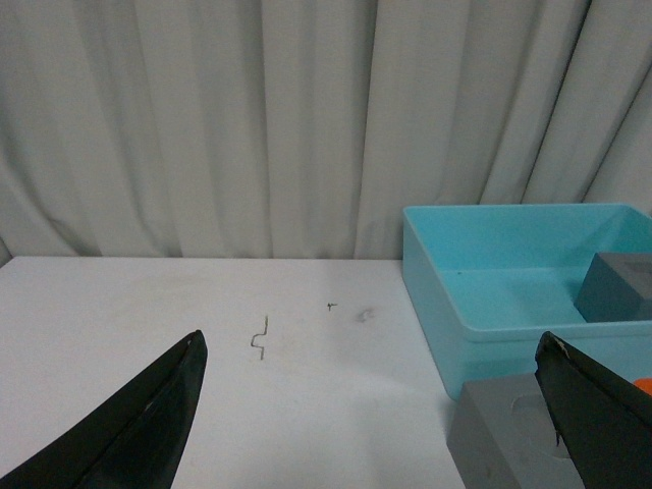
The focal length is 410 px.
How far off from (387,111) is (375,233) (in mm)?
176

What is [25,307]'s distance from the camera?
508 millimetres

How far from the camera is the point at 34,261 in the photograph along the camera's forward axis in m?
0.594

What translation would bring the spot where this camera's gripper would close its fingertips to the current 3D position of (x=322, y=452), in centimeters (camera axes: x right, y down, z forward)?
(-1.2, 15.4, 24.9)

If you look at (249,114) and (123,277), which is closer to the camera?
(249,114)

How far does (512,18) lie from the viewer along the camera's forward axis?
1.437 ft

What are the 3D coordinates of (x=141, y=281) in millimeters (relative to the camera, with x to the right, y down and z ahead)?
(-253, 43, 555)

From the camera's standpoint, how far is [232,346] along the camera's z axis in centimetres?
45.4

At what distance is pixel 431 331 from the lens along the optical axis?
1.436 ft

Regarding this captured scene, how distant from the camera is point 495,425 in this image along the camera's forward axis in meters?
0.282

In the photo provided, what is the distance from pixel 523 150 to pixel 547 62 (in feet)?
0.338

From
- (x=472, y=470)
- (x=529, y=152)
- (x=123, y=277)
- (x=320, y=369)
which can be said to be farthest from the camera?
(x=123, y=277)

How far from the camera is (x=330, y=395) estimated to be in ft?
1.314

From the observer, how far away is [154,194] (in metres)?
0.545

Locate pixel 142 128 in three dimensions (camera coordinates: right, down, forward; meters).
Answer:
(-0.225, -0.149, 0.495)

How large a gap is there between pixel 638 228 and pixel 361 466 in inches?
18.72

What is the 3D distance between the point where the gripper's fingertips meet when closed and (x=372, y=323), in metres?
0.397

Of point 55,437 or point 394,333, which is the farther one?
point 394,333

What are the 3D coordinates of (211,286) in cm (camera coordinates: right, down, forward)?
(-15.4, 4.9, 54.8)

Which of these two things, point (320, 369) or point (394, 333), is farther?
point (394, 333)

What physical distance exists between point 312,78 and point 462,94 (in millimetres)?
179

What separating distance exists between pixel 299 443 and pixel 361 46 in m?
0.407

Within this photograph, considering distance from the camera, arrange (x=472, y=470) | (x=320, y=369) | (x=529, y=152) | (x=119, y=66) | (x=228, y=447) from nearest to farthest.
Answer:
(x=472, y=470)
(x=228, y=447)
(x=320, y=369)
(x=119, y=66)
(x=529, y=152)

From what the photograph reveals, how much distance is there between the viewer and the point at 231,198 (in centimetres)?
54.4

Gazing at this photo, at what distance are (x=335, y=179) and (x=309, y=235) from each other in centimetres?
9.7

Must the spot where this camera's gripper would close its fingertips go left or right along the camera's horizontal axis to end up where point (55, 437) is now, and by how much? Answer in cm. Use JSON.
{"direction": "left", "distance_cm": 25.0}

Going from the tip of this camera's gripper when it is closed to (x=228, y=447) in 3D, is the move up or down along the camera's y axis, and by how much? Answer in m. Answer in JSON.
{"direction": "down", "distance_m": 0.151}
